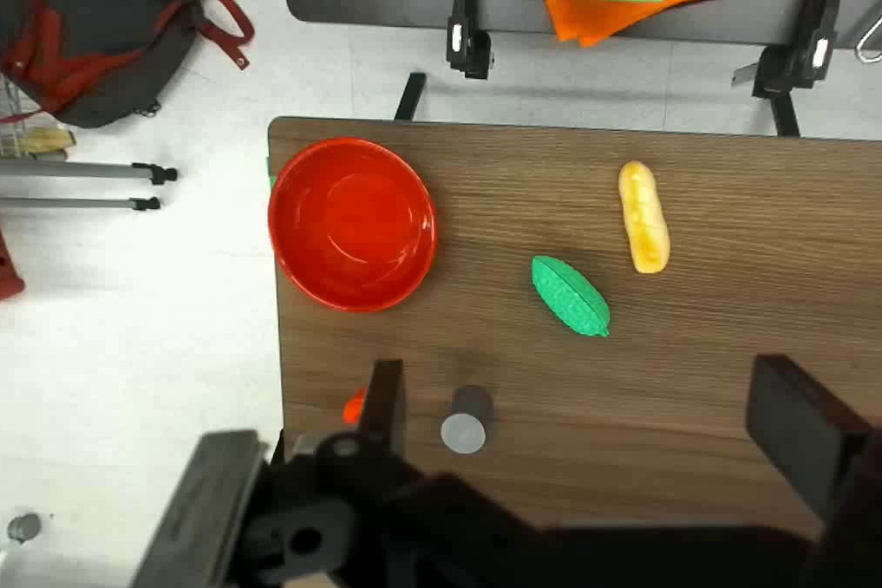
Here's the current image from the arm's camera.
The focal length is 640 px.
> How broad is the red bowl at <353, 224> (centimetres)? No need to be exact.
16 centimetres
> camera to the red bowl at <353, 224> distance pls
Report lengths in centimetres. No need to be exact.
63 centimetres
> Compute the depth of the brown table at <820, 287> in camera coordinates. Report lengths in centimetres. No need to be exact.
57 centimetres
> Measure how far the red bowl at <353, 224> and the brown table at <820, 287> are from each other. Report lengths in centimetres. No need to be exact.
44 centimetres
